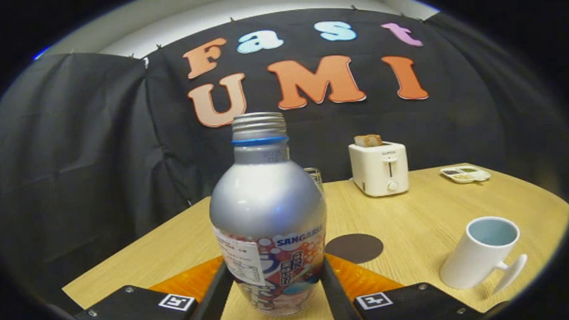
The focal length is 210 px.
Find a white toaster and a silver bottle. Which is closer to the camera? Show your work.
White toaster: pixel (379, 169), depth ~ 48.6 cm
Silver bottle: pixel (268, 203), depth ~ 8.9 cm
Depths: 8.9 < 48.6
Answer: silver bottle
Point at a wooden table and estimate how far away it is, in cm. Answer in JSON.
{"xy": [415, 215], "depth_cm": 35.9}
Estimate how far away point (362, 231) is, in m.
0.37
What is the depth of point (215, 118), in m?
1.04
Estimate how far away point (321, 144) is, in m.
0.88
